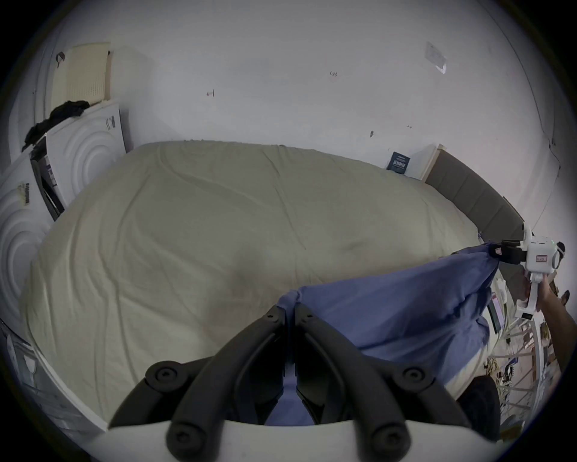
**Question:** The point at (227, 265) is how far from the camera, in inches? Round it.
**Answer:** 11in

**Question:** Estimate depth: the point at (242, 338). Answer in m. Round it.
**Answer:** 0.07m

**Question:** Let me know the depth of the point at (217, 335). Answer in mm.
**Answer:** 203mm

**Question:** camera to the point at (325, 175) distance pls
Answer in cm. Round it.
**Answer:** 64cm

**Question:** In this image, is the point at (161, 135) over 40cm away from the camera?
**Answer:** yes

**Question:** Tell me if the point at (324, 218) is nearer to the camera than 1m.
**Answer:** yes

